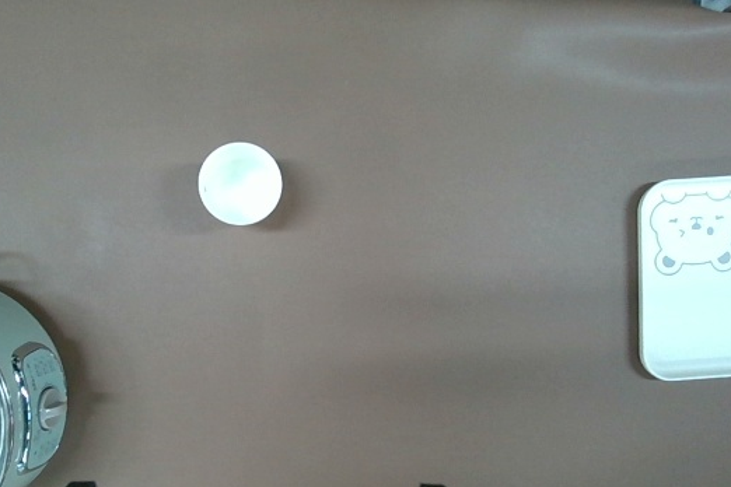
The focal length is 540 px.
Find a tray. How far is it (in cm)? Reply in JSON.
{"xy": [685, 280], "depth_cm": 59.4}
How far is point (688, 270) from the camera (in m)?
0.594
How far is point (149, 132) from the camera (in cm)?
58.2
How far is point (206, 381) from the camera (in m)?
0.602
